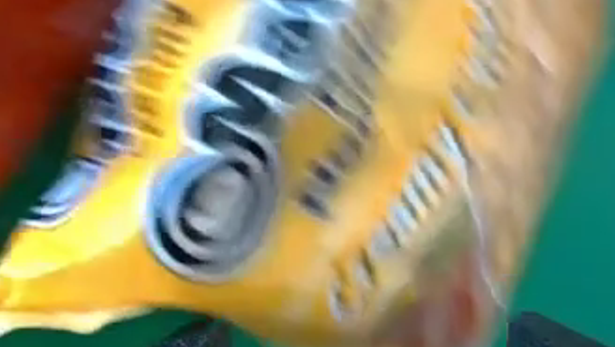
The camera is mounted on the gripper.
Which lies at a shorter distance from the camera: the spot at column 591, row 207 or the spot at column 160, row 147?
The spot at column 160, row 147
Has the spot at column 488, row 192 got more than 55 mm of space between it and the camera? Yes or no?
Yes
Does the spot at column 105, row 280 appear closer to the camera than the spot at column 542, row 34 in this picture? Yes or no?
Yes
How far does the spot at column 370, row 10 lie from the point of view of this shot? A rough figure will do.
99 mm
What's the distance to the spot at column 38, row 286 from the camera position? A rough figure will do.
82 mm
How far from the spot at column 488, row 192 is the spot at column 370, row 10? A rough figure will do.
43 mm
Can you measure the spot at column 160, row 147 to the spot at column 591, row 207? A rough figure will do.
166 mm
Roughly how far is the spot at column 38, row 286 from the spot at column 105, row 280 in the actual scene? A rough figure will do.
9 mm
